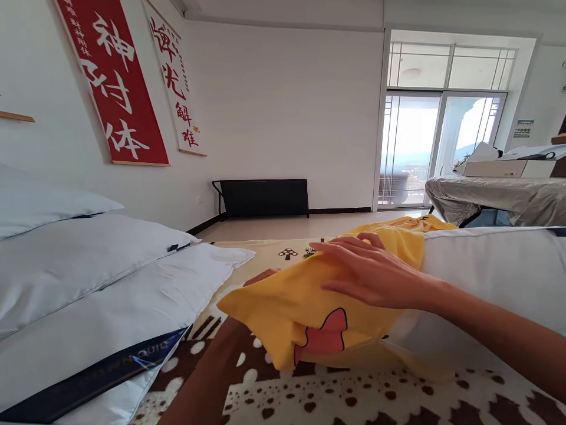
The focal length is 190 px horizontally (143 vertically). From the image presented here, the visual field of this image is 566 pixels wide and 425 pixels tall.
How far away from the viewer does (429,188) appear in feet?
4.733

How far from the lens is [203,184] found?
7.575 ft

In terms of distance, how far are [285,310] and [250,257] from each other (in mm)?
693

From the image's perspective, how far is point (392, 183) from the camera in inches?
109.84

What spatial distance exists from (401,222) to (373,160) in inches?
79.67

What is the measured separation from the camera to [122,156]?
1436 mm

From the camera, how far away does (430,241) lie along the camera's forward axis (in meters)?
0.272

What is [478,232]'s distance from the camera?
261 millimetres

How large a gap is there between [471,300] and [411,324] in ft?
0.422

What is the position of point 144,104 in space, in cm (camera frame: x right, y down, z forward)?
(-94.5, -100.1, 154.5)

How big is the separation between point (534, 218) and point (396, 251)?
1.157 metres

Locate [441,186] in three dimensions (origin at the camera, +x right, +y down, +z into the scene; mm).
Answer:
(1238, -270, 1273)

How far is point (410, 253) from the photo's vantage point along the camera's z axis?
10.32 inches

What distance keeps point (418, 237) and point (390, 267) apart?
0.503ft

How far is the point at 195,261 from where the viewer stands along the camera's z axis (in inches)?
27.89

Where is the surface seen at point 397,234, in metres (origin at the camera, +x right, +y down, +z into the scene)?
(0.189, 0.050, 0.285)

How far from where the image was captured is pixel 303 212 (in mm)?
2529

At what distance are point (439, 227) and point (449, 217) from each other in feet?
3.944
